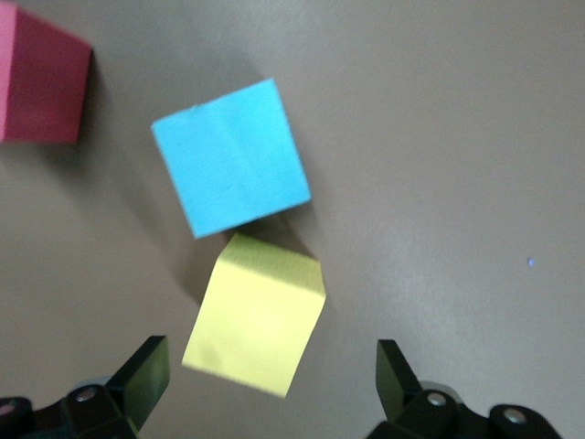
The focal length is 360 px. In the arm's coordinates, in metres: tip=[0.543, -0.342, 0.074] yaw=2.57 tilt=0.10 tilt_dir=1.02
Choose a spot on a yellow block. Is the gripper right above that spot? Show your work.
Yellow block: at (265, 296)
Where the gripper would land: (275, 336)
Error right in the picture ≈ -0.004 m
Error up in the picture ≈ 0.021 m
Picture right, in the arm's axes = (cos(yaw), sin(yaw)) = (cos(2.57), sin(2.57)) = (-0.841, 0.541)
Picture up, in the arm's axes = (-sin(yaw), cos(yaw)) = (-0.541, -0.841)
Move = error right × picture right + error up × picture up = -0.004 × (-0.841, 0.541) + 0.021 × (-0.541, -0.841) = (-0.008, -0.020) m
New position = tip + move = (0.543, -0.342) + (-0.008, -0.020) = (0.535, -0.362) m
Distance to move = √((-0.008)² + (-0.020)²) = 0.022 m
Lined up (within 0.02 m)? 0.022 ≥ 0.02, so no
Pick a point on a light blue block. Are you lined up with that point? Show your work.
Light blue block: at (228, 150)
Where the gripper would land: (275, 336)
Error right in the picture ≈ -0.019 m
Error up in the picture ≈ 0.094 m
Picture right, in the arm's axes = (cos(yaw), sin(yaw)) = (cos(2.57), sin(2.57)) = (-0.841, 0.541)
Picture up, in the arm's axes = (-sin(yaw), cos(yaw)) = (-0.541, -0.841)
Move = error right × picture right + error up × picture up = -0.019 × (-0.841, 0.541) + 0.094 × (-0.541, -0.841) = (-0.035, -0.089) m
New position = tip + move = (0.543, -0.342) + (-0.035, -0.089) = (0.508, -0.431) m
Distance to move = √((-0.035)² + (-0.089)²) = 0.096 m
Lined up (within 0.02 m)? 0.096 ≥ 0.02, so no
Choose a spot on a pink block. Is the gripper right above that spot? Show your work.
Pink block: at (43, 59)
Where the gripper would land: (275, 336)
Error right in the picture ≈ -0.115 m
Error up in the picture ≈ 0.141 m
Picture right, in the arm's axes = (cos(yaw), sin(yaw)) = (cos(2.57), sin(2.57)) = (-0.841, 0.541)
Picture up, in the arm's axes = (-sin(yaw), cos(yaw)) = (-0.541, -0.841)
Move = error right × picture right + error up × picture up = -0.115 × (-0.841, 0.541) + 0.141 × (-0.541, -0.841) = (0.020, -0.181) m
New position = tip + move = (0.543, -0.342) + (0.020, -0.181) = (0.563, -0.523) m
Distance to move = √(0.020² + (-0.181)²) = 0.182 m
Lined up (within 0.02 m)? 0.182 ≥ 0.02, so no
